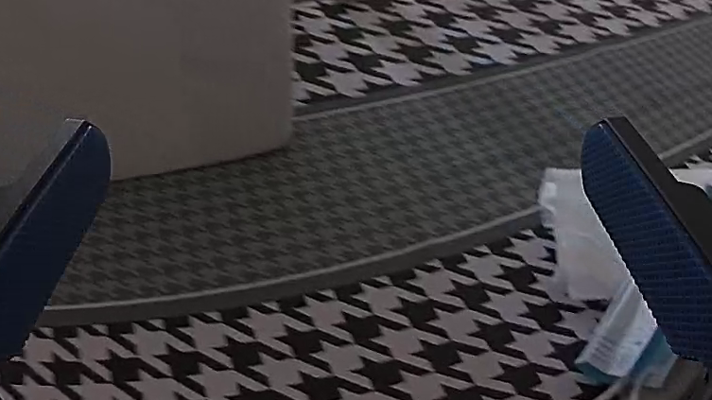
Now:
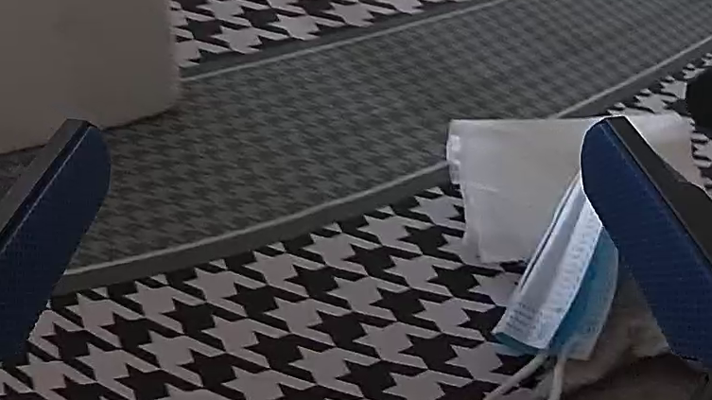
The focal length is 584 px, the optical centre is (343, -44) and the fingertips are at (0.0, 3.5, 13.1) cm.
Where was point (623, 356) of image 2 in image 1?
[693, 384]
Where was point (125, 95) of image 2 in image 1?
[239, 132]
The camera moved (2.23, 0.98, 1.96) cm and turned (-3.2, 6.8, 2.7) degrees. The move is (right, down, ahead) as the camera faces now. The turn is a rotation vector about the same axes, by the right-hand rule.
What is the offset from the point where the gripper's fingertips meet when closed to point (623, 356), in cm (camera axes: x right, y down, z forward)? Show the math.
In image 1: (693, 384)
Lens distortion: too large to triangulate
Depth ~ 13.5 cm
Right of the camera ~ 8.8 cm
Down from the camera ~ 12.5 cm
From the fingertips = (right, down, depth) - fingertips = (8.8, 12.5, 13.5) - (0.0, 3.5, 13.1) = (8.8, 9.0, 0.4) cm
Between the fingers? no
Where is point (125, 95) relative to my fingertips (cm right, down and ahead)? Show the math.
In image 1: (239, 132)
Lens distortion: too large to triangulate
Depth ~ 25.3 cm
Right of the camera ~ -10.1 cm
Down from the camera ~ 6.5 cm
From the fingertips = (right, down, depth) - fingertips = (-10.1, 6.5, 25.3) - (0.0, 3.5, 13.1) = (-10.1, 3.0, 12.2) cm
Between the fingers? no
